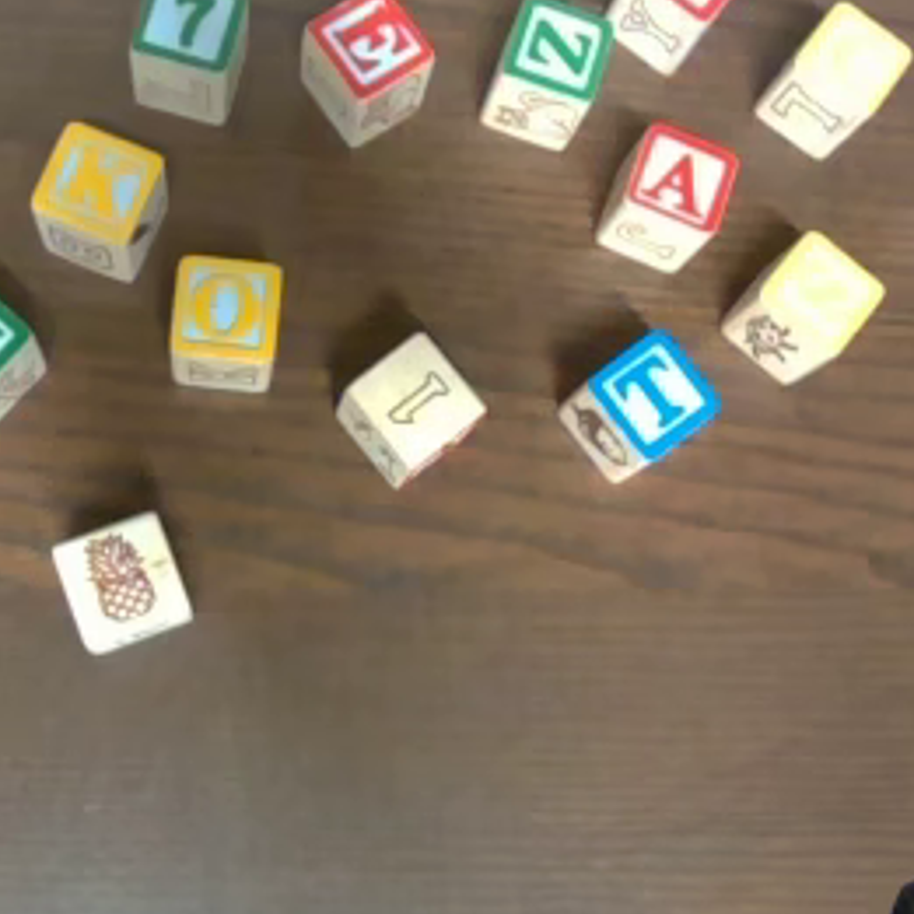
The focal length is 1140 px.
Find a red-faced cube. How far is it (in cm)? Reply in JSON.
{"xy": [365, 50], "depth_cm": 34.3}
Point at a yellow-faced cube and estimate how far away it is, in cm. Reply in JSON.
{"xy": [103, 194], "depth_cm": 32.7}
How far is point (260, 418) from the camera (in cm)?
35.3
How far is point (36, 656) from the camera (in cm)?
33.5
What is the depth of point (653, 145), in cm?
34.7
